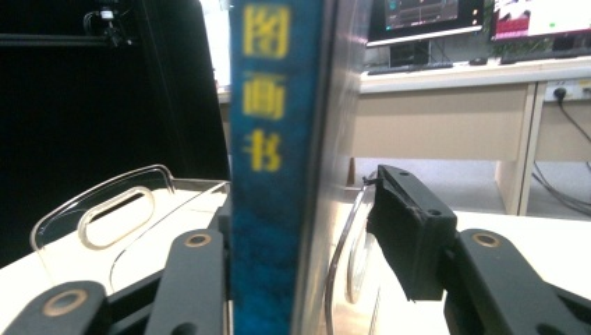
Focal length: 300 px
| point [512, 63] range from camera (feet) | 4.4 |
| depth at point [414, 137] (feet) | 4.9 |
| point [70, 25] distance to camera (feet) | 4.0 |
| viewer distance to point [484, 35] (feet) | 5.2 |
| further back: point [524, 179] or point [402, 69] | point [402, 69] |
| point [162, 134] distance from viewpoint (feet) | 5.4 |
